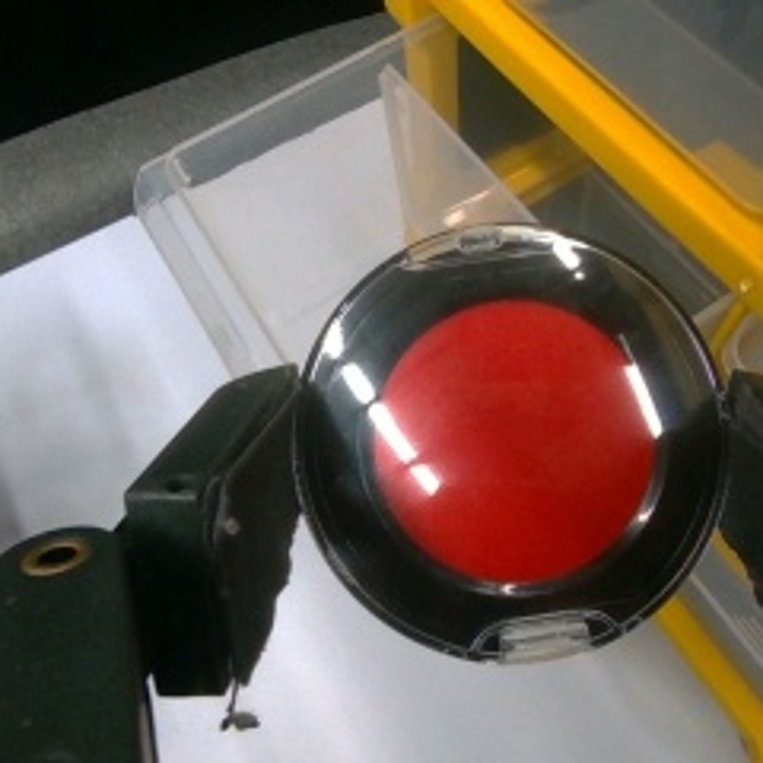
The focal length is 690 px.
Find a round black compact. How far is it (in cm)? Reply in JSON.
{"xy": [516, 462], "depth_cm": 8.4}
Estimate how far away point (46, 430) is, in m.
0.366
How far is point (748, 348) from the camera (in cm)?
15.0
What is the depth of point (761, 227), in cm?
13.9
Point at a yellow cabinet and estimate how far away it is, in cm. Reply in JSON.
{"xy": [726, 208], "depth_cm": 14.3}
